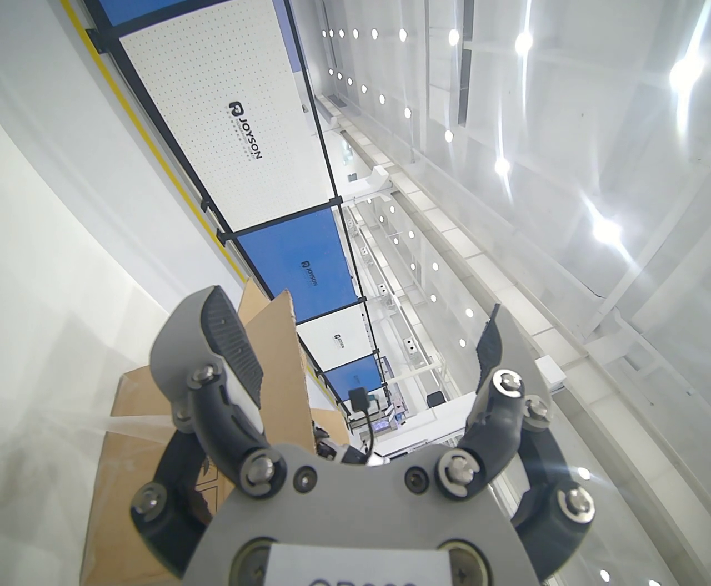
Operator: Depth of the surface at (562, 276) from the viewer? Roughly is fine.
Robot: approximately 195 inches
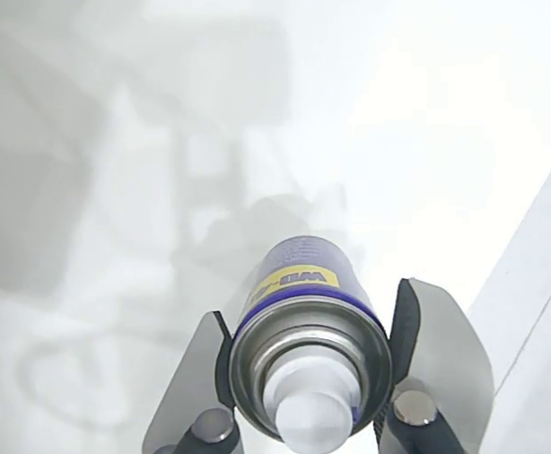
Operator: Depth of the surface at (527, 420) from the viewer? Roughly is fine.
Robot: approximately 33 inches
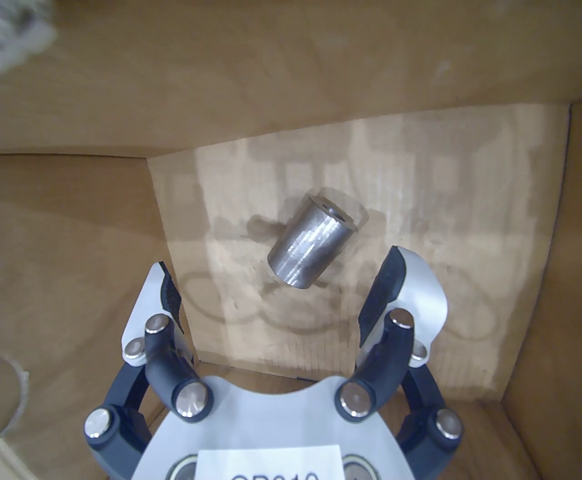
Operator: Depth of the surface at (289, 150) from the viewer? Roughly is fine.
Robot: approximately 6 inches
